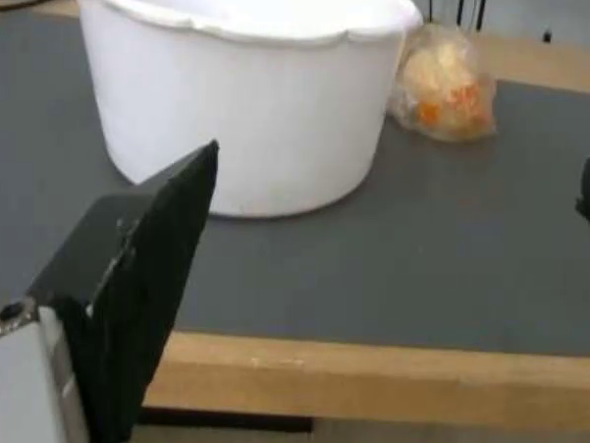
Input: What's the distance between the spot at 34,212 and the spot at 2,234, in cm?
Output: 1.8 cm
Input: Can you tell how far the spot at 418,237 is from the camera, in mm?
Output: 291 mm
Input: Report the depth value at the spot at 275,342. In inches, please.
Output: 8.9 in
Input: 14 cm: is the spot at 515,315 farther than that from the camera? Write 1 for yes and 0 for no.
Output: 1
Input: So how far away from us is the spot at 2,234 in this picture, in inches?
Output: 10.4 in
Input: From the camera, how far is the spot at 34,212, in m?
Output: 0.277 m
